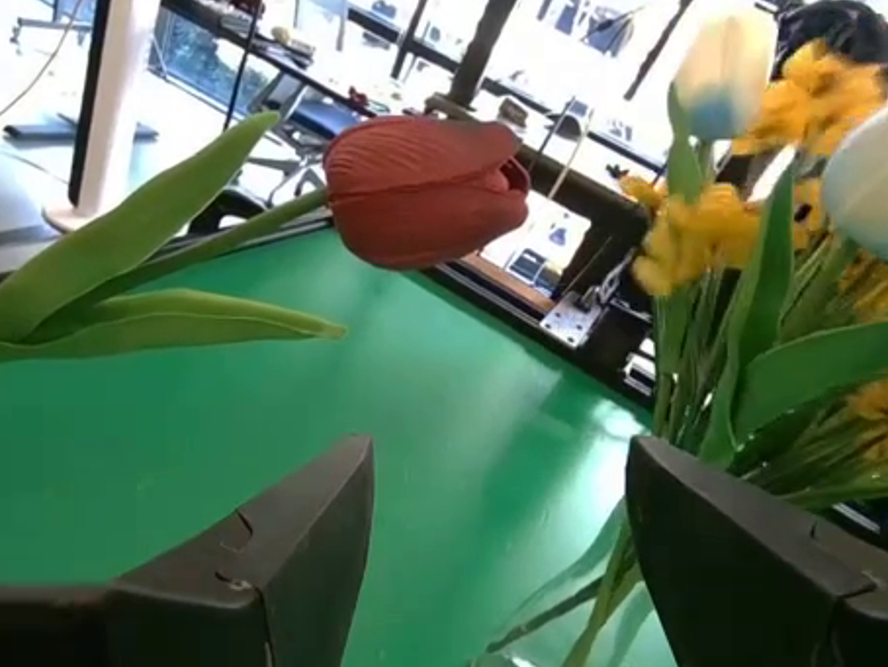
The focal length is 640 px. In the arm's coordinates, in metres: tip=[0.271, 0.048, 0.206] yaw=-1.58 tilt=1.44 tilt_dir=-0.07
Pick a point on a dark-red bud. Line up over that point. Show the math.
Dark-red bud: at (419, 184)
Spot straight below the gripper: below the picture
Gap right in the picture ≈ -0.027 m
Gap up in the picture ≈ 0.042 m
Picture right, in the arm's axes = (cos(yaw), sin(yaw)) = (cos(-1.58), sin(-1.58)) = (-0.009, -1.000)
Picture up, in the arm's axes = (-sin(yaw), cos(yaw)) = (1.000, -0.009)
Move = gap right × picture right + gap up × picture up = -0.027 × (-0.009, -1.000) + 0.042 × (1.000, -0.009) = (0.042, 0.027) m
New position = tip + move = (0.271, 0.048) + (0.042, 0.027) = (0.313, 0.075) m
Distance to move = √(0.042² + 0.027²) = 0.050 m
Lined up already (within 0.02 m)? 0.050 ≥ 0.02, so no
